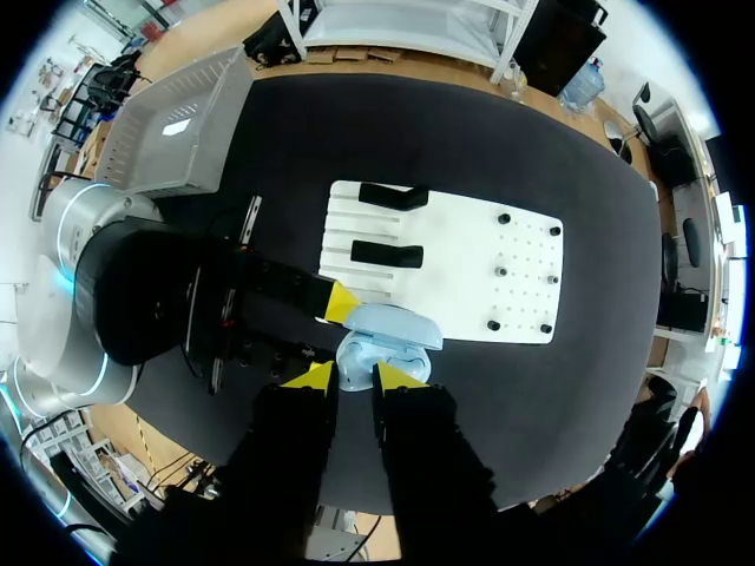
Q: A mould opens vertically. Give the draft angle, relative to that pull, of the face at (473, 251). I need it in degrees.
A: 90 degrees.
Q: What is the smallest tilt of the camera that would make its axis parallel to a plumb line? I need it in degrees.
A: 2 degrees.
